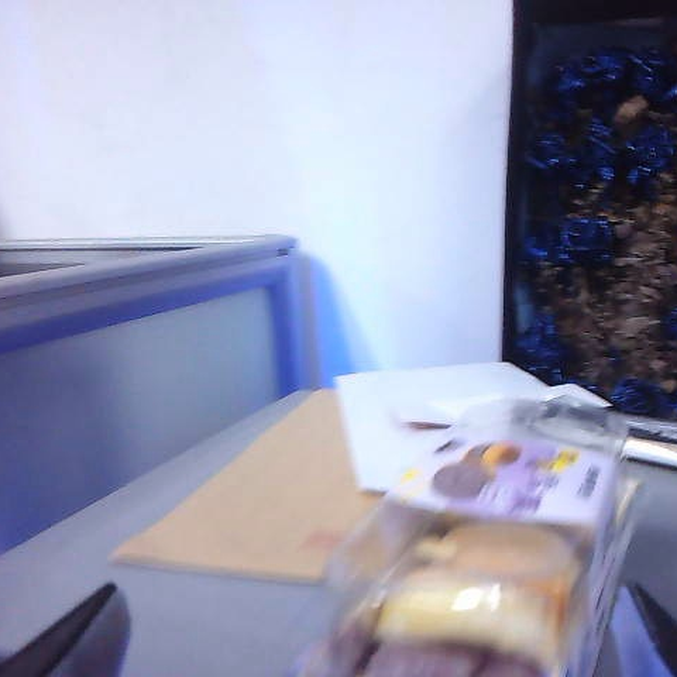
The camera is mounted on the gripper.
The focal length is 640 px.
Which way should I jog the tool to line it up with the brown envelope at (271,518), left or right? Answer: left
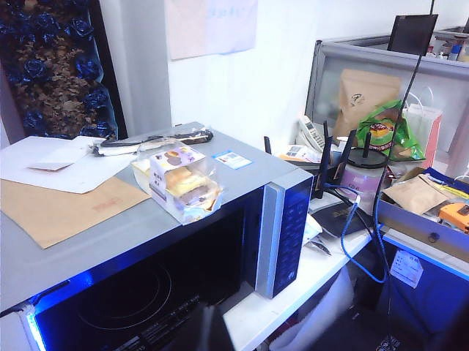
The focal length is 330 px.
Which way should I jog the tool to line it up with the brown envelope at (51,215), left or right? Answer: left
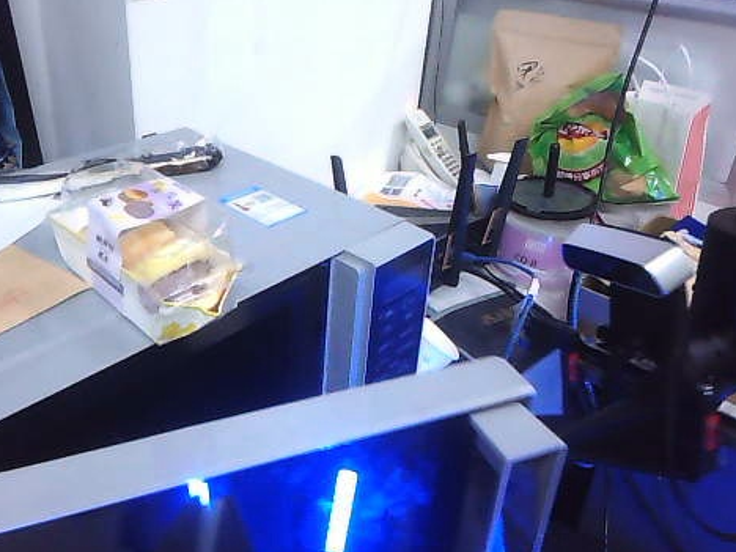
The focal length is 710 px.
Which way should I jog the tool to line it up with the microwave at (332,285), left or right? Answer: right
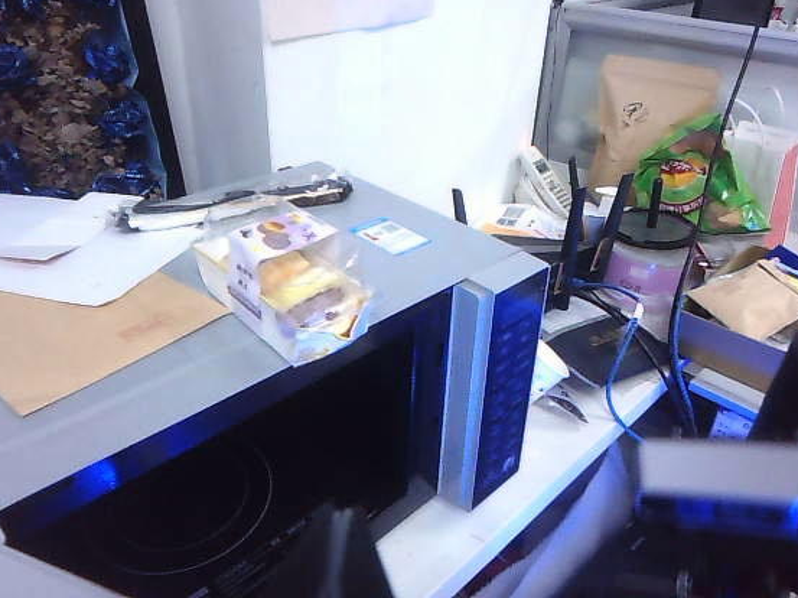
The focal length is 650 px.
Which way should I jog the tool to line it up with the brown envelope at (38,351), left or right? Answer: left
